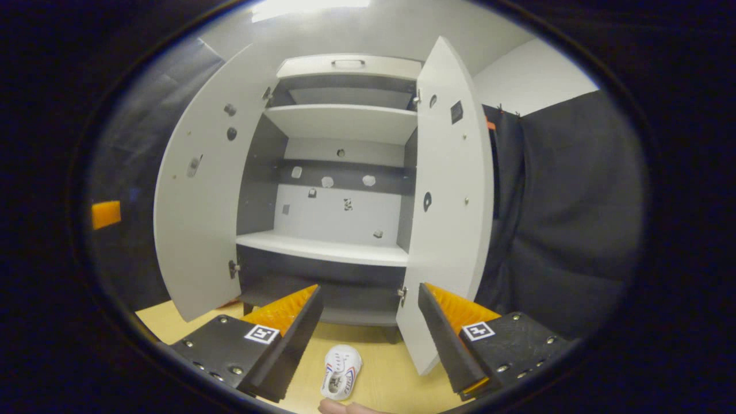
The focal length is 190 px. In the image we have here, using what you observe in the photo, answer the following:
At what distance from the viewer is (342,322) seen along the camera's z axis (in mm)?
377

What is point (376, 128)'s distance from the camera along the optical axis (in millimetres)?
581

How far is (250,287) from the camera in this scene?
44.9cm

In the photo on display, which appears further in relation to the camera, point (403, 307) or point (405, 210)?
point (405, 210)

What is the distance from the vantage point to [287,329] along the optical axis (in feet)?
0.249

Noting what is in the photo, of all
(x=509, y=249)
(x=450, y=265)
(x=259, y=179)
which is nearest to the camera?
(x=450, y=265)

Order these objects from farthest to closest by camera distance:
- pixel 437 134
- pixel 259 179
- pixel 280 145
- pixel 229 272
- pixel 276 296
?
pixel 280 145, pixel 259 179, pixel 276 296, pixel 229 272, pixel 437 134

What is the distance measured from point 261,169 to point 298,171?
7.35 inches

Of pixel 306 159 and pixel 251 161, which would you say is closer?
pixel 251 161

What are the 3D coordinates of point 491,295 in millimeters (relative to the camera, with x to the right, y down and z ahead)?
(805, 626, 899)

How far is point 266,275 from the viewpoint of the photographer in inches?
22.23

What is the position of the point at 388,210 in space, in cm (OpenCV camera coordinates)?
(7.8, -0.3, 71.4)

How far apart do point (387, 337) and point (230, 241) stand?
0.537m

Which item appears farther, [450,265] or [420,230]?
[420,230]

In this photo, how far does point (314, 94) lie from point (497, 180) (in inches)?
40.60

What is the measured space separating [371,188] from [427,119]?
40.5 cm

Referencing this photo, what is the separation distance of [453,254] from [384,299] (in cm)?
39.1

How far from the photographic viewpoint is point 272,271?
611 mm

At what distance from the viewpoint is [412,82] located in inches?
18.14

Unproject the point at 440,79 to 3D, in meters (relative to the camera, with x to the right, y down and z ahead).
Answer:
(0.145, -0.307, 0.262)

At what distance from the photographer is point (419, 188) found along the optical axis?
0.386 m

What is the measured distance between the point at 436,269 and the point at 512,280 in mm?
1022

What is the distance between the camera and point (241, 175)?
40.8 centimetres
